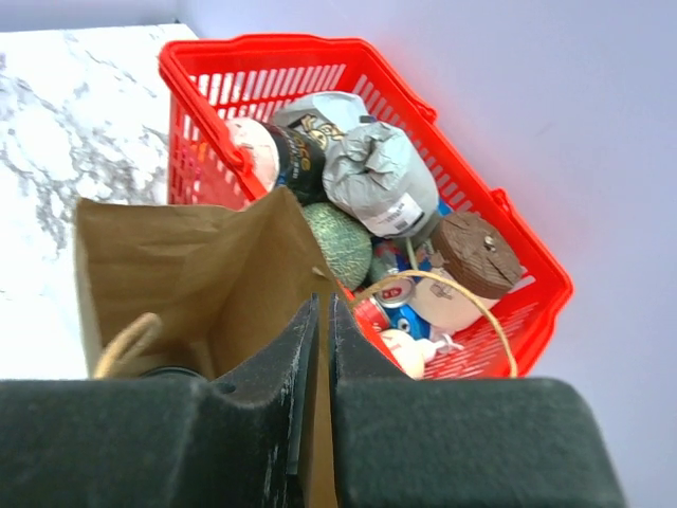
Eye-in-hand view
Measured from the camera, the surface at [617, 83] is 441 millimetres away.
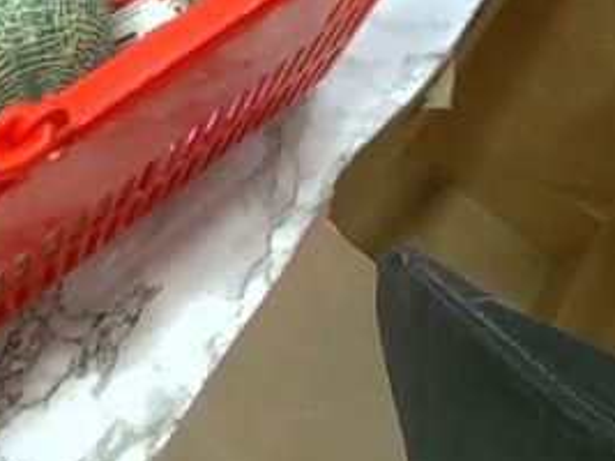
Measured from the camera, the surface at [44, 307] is 497 millimetres away.
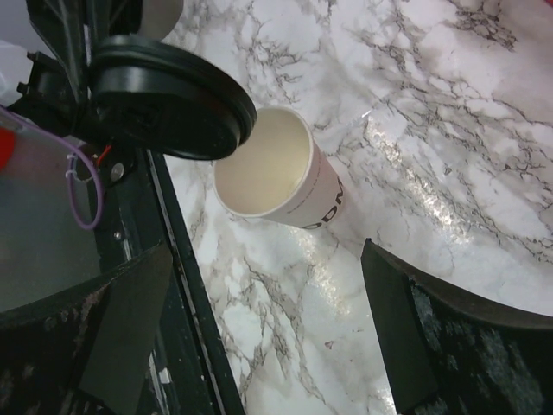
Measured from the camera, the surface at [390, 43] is 350 millimetres away.
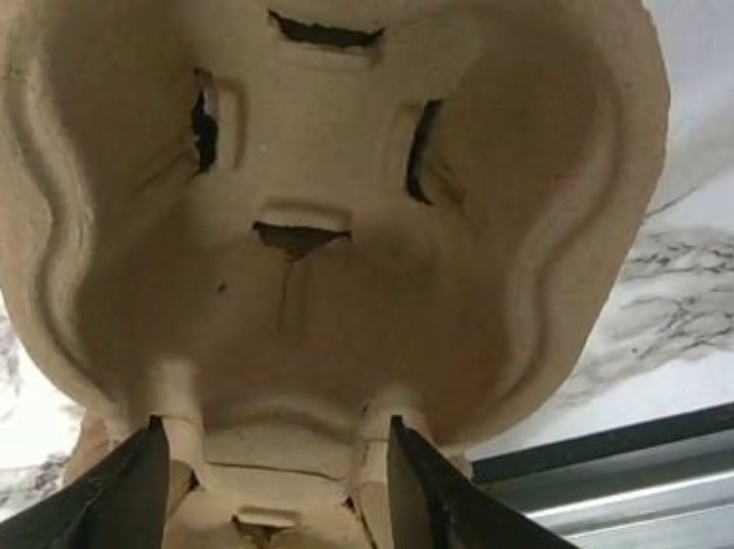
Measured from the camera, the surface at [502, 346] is 130 millimetres away.
